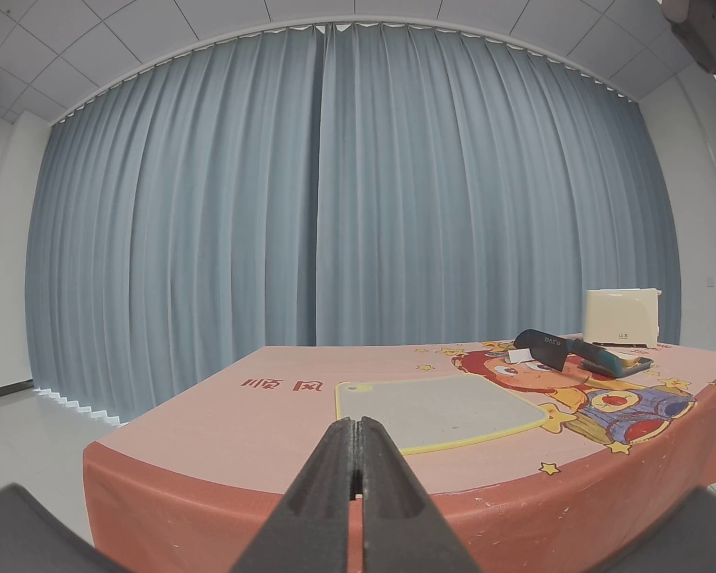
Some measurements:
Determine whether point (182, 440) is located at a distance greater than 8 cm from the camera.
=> yes
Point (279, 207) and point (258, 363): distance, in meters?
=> Roughly 0.921 m.
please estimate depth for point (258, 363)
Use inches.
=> The camera is 20.3 in from point (258, 363).
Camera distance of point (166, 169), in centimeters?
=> 122.1 cm or so.
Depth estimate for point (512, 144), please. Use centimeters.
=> It's roughly 123.6 cm from the lens.
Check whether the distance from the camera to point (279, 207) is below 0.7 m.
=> no
